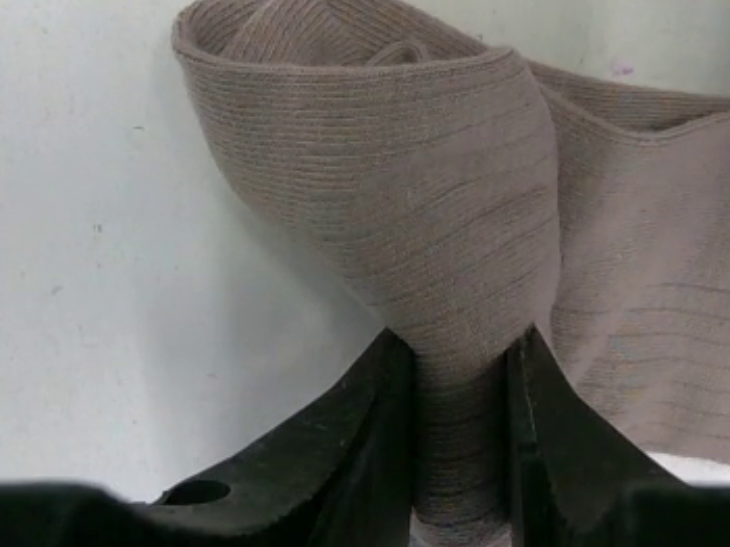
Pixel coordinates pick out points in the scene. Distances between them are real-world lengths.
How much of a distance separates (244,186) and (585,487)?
0.067m

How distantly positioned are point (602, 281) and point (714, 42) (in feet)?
0.170

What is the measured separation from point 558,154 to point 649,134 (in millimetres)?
20

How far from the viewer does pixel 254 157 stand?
0.115m

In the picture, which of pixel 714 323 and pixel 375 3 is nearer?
pixel 375 3

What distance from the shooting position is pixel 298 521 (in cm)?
6.7

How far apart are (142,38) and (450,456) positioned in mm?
82

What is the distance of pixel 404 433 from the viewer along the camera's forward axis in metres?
0.125

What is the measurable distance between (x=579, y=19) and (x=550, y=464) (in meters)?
0.092

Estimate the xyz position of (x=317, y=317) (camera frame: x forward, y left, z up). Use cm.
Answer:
(15.7, 0.9, -0.8)

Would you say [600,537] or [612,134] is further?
[612,134]

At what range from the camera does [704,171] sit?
5.98 inches

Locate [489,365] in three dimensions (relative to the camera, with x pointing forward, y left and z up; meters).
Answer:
(0.128, -0.020, -0.014)

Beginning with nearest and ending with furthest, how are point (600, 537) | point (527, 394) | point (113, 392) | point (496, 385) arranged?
point (600, 537)
point (527, 394)
point (496, 385)
point (113, 392)

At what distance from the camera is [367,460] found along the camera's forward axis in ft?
0.300

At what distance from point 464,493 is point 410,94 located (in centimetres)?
6.6

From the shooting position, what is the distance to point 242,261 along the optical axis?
0.150 m

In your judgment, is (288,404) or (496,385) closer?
(496,385)

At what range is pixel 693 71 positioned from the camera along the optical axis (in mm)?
152

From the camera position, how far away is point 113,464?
0.529 ft

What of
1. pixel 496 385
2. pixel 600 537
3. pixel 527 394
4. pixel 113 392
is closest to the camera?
pixel 600 537

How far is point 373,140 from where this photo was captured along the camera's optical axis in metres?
0.112

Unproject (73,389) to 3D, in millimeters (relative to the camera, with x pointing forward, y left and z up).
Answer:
(154, 50, -20)
